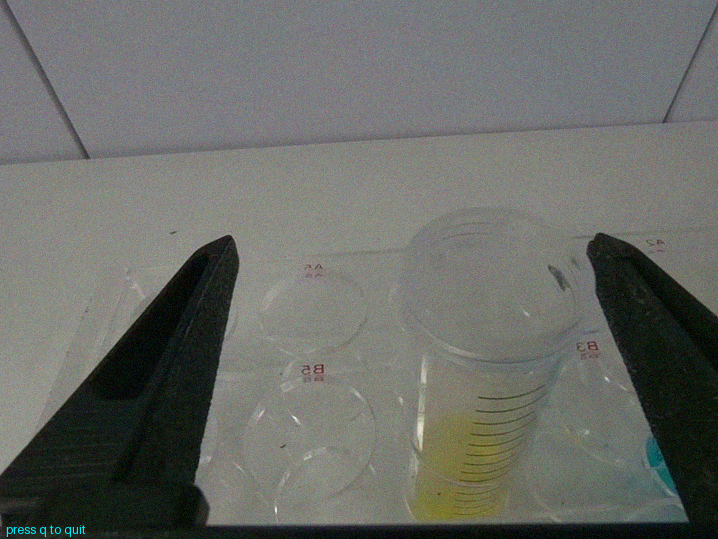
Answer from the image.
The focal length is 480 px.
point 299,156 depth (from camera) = 32 centimeters.
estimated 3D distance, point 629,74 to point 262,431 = 30 centimeters.
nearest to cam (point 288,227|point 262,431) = Point 262,431.
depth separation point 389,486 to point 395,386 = 3 centimeters.
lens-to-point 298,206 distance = 29 centimeters.
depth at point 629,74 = 30 centimeters.
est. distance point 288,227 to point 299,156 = 7 centimeters.
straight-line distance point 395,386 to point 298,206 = 13 centimeters.
